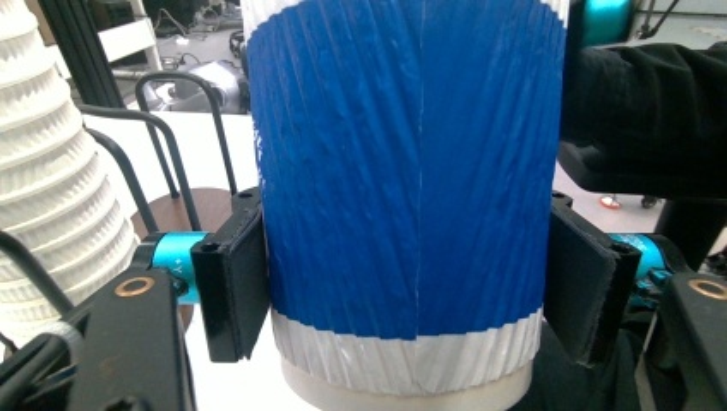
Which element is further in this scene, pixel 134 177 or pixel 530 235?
pixel 134 177

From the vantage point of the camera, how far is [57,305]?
176mm

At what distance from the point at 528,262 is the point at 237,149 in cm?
44.2

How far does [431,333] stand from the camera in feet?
0.220

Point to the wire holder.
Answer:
(174, 144)

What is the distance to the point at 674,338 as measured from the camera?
0.061 metres

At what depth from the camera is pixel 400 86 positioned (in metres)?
0.058

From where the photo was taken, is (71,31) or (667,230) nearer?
(667,230)

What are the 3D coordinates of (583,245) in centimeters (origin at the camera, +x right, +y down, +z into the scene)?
(4.3, 0.8, 7.3)

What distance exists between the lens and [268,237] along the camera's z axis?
0.083 metres

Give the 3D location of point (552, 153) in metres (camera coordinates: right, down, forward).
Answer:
(0.037, -0.010, 0.072)

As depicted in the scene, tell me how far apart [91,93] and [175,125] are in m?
0.883

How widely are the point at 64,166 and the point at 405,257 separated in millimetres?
180

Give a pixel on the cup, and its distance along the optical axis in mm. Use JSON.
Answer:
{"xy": [407, 190], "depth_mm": 61}

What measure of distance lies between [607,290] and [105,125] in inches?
24.24

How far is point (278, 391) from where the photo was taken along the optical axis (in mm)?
224

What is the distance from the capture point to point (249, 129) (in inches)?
20.32

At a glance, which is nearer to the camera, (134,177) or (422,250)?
(422,250)

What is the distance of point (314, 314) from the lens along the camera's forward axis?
73mm
